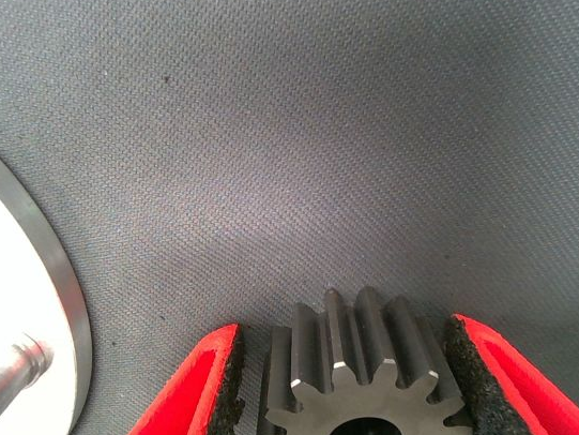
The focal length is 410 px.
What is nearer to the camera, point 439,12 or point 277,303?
point 439,12

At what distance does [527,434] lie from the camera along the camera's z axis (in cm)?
5.9

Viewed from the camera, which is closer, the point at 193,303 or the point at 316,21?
the point at 316,21

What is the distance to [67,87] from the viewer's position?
0.262 feet

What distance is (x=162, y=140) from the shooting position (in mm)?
83

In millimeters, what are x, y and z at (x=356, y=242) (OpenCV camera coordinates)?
(15, 6, 90)

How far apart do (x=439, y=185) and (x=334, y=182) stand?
0.86 inches

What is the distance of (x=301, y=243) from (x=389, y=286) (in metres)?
0.023

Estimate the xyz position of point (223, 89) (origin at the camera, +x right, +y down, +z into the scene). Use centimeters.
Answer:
(-1.2, -2.4, 7.9)

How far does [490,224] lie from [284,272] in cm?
4.6

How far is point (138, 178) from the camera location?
86 millimetres

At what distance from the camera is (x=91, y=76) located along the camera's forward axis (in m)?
0.079

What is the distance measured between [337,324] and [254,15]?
0.194 ft

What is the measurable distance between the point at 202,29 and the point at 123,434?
10.2 centimetres

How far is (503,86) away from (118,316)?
9.6 centimetres

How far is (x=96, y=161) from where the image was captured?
0.277ft

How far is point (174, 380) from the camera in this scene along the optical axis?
72 millimetres

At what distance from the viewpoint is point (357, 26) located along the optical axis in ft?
0.247

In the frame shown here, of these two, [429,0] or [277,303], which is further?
[277,303]

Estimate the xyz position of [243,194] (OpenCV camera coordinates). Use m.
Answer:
(-0.009, -0.005, 0.086)

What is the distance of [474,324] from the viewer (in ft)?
0.270
